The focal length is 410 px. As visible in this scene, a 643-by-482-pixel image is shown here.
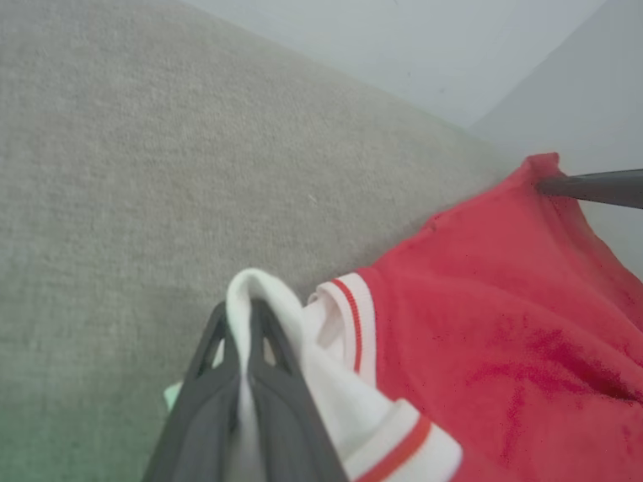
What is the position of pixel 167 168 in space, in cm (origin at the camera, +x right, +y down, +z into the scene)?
(-6.1, -2.9, 15.8)

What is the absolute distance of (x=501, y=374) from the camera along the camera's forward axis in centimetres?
19.8

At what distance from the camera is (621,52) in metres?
0.701

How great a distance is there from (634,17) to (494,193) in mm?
534

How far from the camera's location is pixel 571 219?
14.13 inches

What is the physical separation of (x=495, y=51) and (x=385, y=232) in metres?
0.519

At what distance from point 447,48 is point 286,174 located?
49.1cm

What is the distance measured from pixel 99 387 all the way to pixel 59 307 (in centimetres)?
2.6

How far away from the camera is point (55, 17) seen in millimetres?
177

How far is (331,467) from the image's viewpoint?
0.199 feet

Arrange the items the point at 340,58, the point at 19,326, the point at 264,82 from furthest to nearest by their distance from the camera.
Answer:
the point at 340,58, the point at 264,82, the point at 19,326

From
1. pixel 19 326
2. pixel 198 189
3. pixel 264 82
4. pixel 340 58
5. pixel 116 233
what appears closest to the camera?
pixel 19 326

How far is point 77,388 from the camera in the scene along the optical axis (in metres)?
0.099

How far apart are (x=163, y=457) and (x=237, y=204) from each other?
122mm

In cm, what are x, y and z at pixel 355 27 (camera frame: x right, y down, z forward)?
(3.9, -26.3, 54.0)

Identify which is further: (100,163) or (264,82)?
(264,82)

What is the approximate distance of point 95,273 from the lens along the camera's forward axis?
0.118m

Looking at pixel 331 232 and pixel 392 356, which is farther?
pixel 331 232

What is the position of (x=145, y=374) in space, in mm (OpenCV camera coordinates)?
(-51, 39, 111)

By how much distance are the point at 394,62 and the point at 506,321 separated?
0.473 meters

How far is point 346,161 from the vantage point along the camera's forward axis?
236 millimetres

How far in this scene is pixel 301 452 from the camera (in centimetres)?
6.2

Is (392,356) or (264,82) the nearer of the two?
(392,356)
